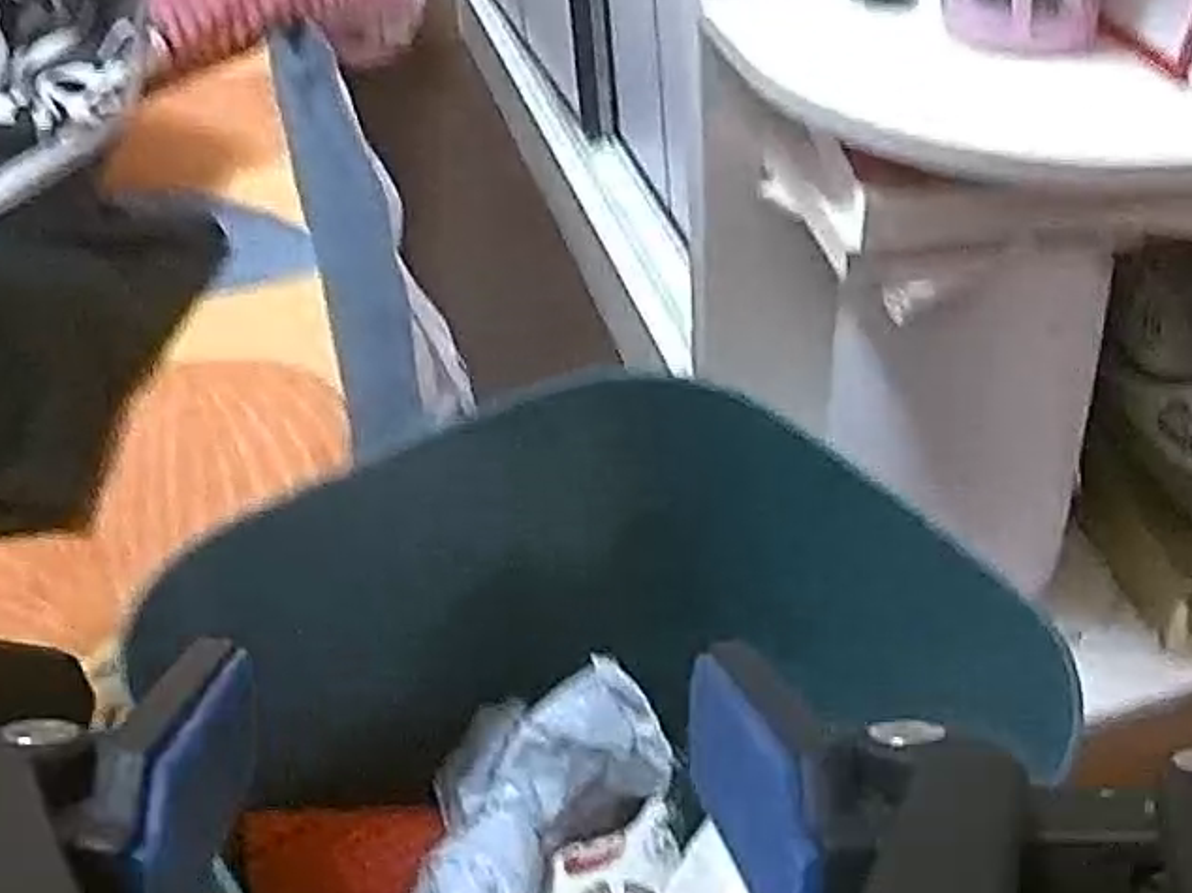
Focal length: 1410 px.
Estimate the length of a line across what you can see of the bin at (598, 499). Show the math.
Physical span ≈ 24.4 cm
Opposite edges: (141, 602), (989, 571)
Span in the image = √((989 - 141)² + (602 - 571)²) = 849 px
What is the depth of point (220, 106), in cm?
81.0
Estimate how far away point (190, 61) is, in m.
0.846
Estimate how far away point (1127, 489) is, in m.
0.912
